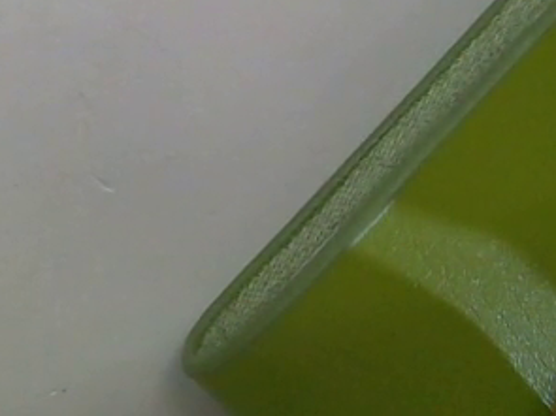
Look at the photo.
what is distance between the card holder at pixel (466, 322) and the point at (48, 258)
A) 0.028 meters
B) 0.053 meters
B
The point at (304, 373): more than 0.05 meters from the lens or not?
A) Yes
B) No
A
What's the camera's distance to the card holder at pixel (466, 322)?
A) 0.053 meters
B) 0.168 meters
C) 0.095 meters
C
Less than 0.047 meters between the lens and the point at (268, 117)?
A) Yes
B) No
B
Given 0.2 meters, is the point at (259, 85) nearer the camera than that?
A) No
B) Yes
B
Estimate depth: the point at (48, 258).
A) 0.260 meters
B) 0.157 meters
C) 0.095 meters
C
